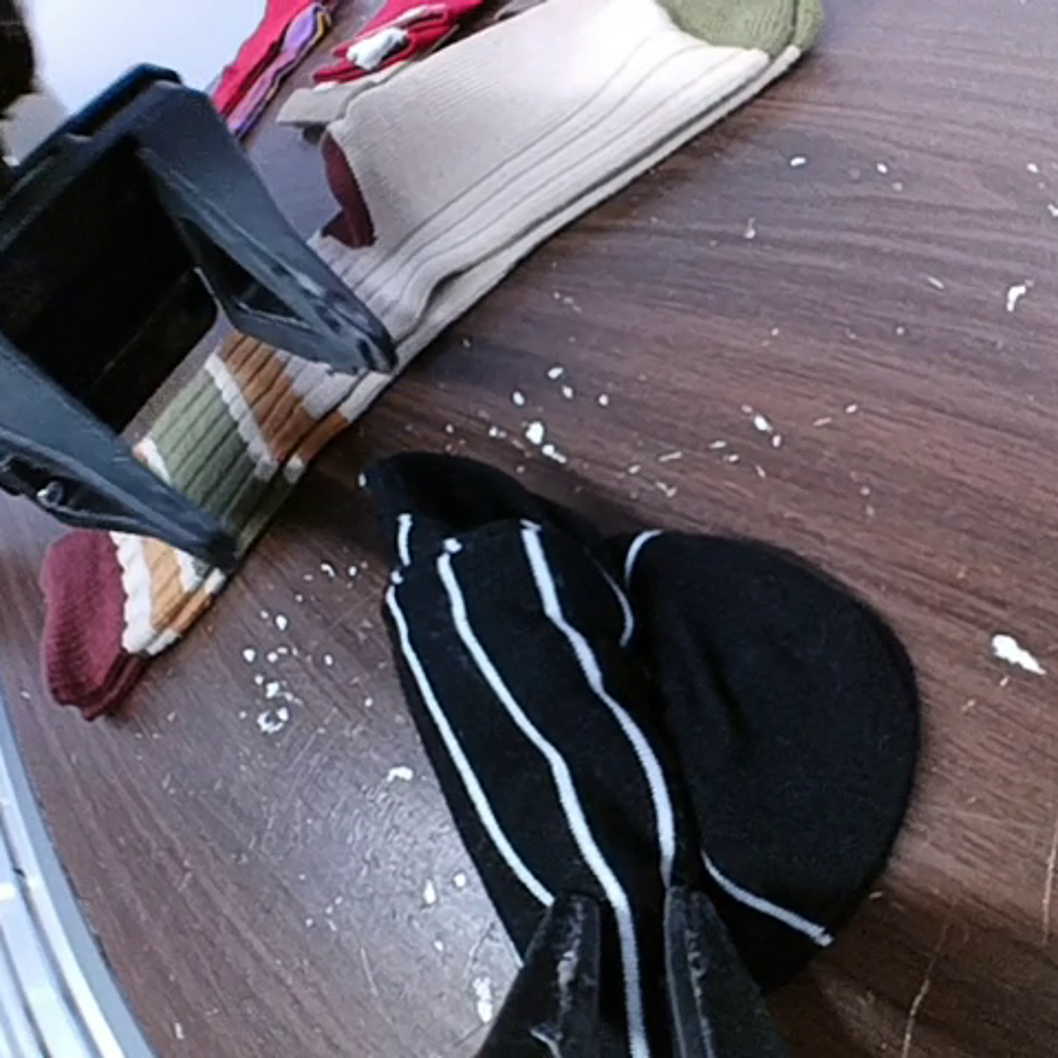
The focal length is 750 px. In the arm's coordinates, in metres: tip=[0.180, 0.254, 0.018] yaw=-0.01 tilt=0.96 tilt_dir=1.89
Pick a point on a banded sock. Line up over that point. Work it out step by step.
Banded sock: at (651, 710)
Where the gripper would land: (632, 926)
Error right in the image ≈ 0.006 m
Error up in the image ≈ 0.029 m
Image right, in the arm's axes = (cos(yaw), sin(yaw)) = (cos(-0.01), sin(-0.01)) = (1.000, -0.010)
Image up, in the arm's axes = (-sin(yaw), cos(yaw)) = (0.010, 1.000)
Move = error right × image right + error up × image up = 0.006 × (1.000, -0.010) + 0.029 × (0.010, 1.000) = (0.006, 0.029) m
Goal = tip + move = (0.180, 0.254) + (0.006, 0.029) = (0.186, 0.283) m
Length of the move = √(0.006² + 0.029²) = 0.030 m
Lined up before the move (within 0.02 m)? 0.030 ≥ 0.02, so no
